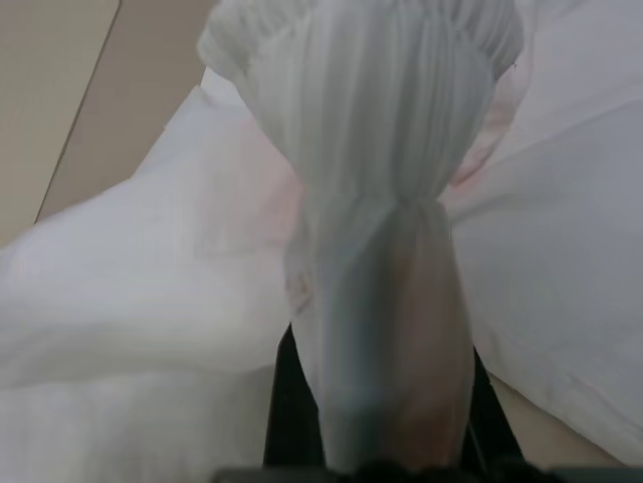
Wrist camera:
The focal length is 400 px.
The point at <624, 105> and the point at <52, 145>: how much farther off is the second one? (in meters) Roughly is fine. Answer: 0.09
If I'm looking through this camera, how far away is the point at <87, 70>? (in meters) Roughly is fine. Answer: 0.25
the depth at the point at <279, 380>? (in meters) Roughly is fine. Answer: 0.07
